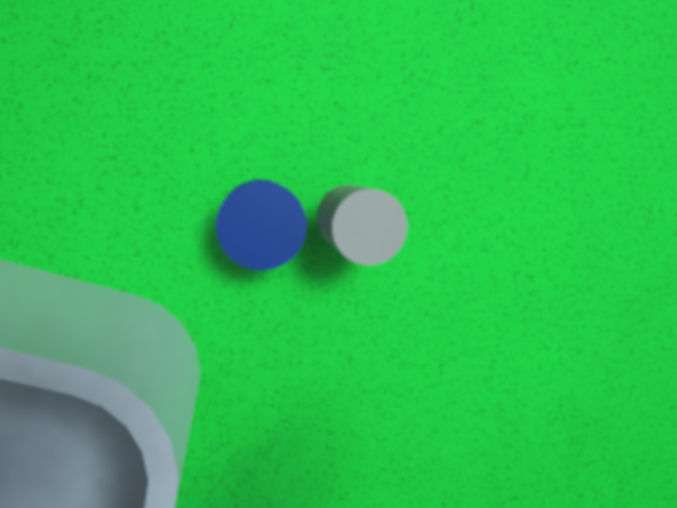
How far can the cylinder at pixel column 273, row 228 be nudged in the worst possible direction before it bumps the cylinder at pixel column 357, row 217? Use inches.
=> About 0.3in
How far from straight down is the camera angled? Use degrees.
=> About 13°
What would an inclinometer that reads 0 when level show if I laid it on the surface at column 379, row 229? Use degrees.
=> About 0°
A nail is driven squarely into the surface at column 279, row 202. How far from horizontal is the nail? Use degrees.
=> About 90°
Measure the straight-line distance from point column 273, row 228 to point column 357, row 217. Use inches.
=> About 1.4in
